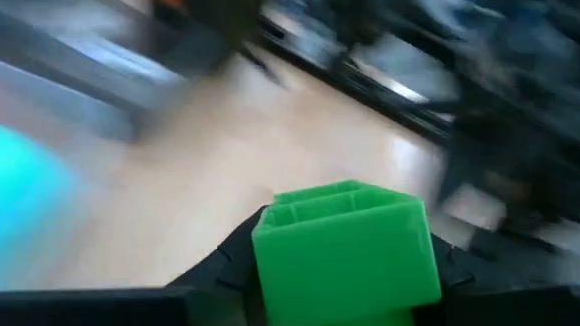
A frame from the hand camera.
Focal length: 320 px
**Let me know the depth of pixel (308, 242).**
2.5 inches

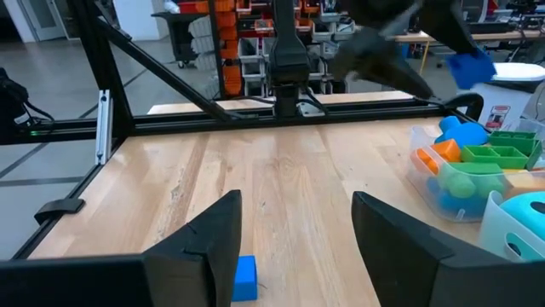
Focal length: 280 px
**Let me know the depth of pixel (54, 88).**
130.4 inches

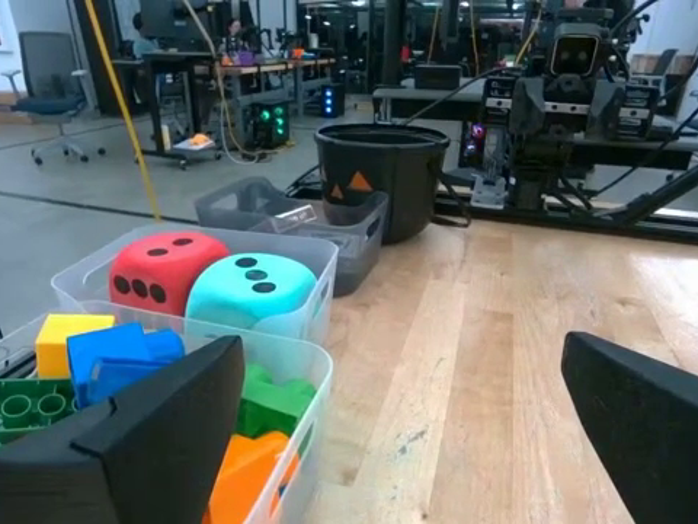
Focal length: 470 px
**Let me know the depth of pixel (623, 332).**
17.4 inches

